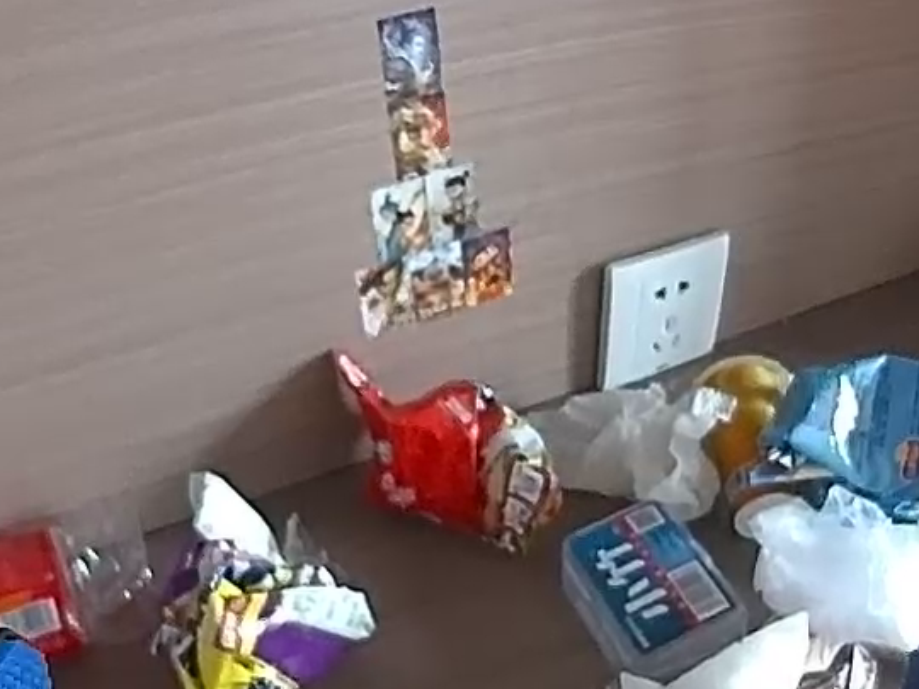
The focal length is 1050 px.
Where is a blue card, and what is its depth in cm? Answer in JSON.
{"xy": [650, 591], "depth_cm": 43.8}
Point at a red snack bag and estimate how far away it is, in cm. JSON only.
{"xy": [455, 456], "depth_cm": 48.8}
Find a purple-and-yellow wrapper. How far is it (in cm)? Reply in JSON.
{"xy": [252, 625], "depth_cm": 38.6}
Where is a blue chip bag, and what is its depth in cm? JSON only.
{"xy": [882, 422], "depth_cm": 46.2}
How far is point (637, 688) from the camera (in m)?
0.38
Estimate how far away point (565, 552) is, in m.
0.47
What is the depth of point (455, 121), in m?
0.47
